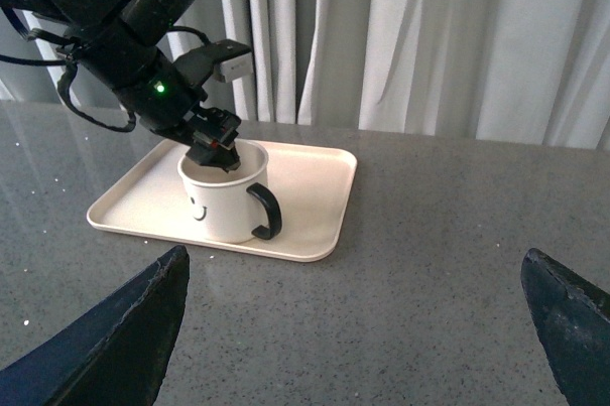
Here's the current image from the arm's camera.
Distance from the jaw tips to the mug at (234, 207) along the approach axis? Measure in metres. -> 0.256 m forward.
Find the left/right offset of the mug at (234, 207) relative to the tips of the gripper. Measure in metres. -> Looks like 0.098 m left.
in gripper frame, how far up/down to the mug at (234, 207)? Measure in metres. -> The gripper should go 0.167 m down.
